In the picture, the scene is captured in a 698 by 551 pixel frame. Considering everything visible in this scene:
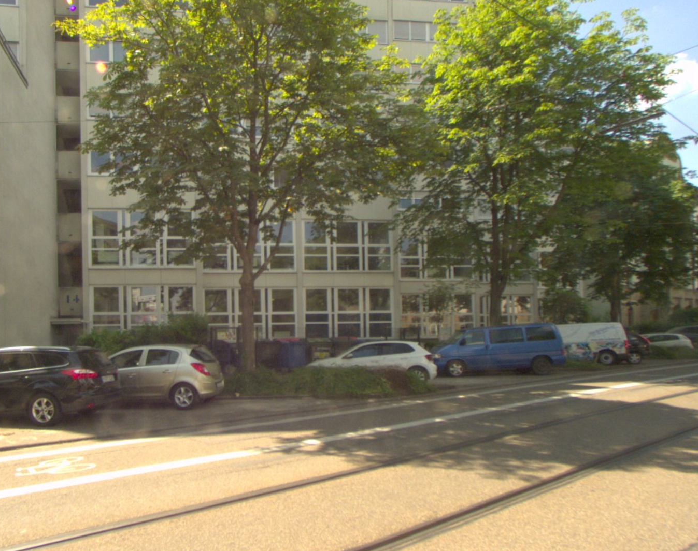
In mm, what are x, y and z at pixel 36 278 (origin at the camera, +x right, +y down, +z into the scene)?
(-12917, -66, 17271)

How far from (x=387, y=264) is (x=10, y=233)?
1929 cm

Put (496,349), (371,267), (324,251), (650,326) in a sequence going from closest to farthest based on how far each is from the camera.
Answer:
(496,349) → (371,267) → (324,251) → (650,326)

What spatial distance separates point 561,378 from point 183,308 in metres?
19.1

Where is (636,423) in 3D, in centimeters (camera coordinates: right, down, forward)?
(490, 270, 969)

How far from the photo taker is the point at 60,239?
20885 millimetres

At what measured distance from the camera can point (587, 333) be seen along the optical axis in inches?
937

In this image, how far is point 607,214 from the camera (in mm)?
28887

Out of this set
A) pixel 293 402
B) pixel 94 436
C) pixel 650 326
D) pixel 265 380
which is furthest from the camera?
pixel 650 326

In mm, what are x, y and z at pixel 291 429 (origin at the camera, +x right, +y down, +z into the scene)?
(-1045, 2776, 8308)

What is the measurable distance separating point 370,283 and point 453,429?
61.0ft

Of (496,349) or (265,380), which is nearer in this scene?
(265,380)

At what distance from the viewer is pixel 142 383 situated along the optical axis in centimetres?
948

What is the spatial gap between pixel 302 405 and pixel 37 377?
19.8 feet

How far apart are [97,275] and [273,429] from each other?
16.5 m

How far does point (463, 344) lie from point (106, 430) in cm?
1417

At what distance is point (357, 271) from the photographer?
89.4 ft

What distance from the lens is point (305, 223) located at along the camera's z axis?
2648 centimetres

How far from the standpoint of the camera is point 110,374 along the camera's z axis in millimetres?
8398

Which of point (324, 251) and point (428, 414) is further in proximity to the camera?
point (324, 251)

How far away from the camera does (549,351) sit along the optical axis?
756 inches

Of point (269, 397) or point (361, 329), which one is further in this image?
point (361, 329)

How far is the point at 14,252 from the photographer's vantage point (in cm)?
1496
